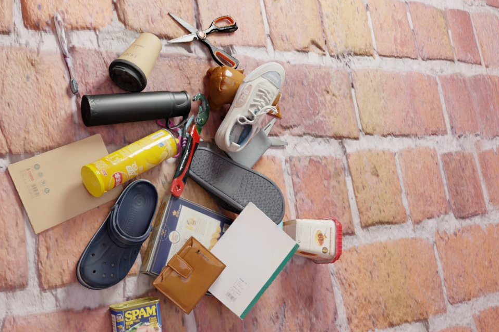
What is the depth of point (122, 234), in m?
0.933
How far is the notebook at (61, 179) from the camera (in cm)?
99.2
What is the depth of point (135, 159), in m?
0.990
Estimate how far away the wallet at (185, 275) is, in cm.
100.3
